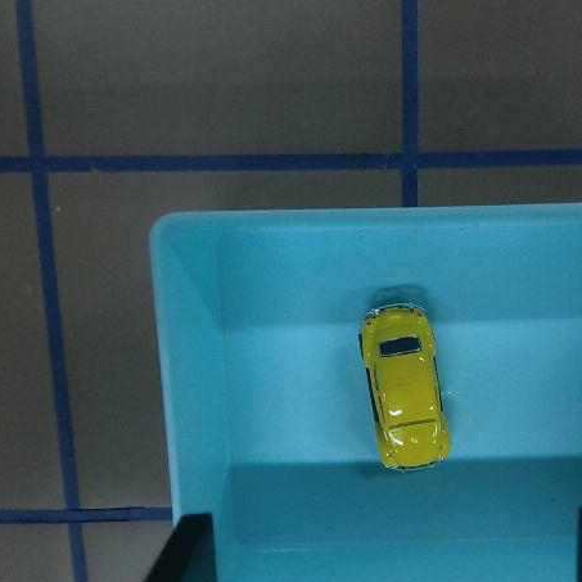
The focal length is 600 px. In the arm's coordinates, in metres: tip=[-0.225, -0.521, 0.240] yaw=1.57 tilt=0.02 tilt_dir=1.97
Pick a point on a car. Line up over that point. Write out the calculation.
Car: pixel (398, 347)
Going straight down, the gripper lands at: (360, 363)
Offset right in the picture ≈ 0.023 m
Offset up in the picture ≈ 0.011 m
Picture right, in the arm's axes = (cos(yaw), sin(yaw)) = (cos(1.57), sin(1.57)) = (0.001, 1.000)
Picture up, in the arm's axes = (-sin(yaw), cos(yaw)) = (-1.000, 0.001)
Move = offset right × picture right + offset up × picture up = 0.023 × (0.001, 1.000) + 0.011 × (-1.000, 0.001) = (-0.011, 0.023) m
New position = tip + move = (-0.225, -0.521) + (-0.011, 0.023) = (-0.236, -0.498) m
Distance to move = √((-0.011)² + 0.023²) = 0.025 m
Lined up before moving (within 0.02 m)? 0.025 ≥ 0.02, so no
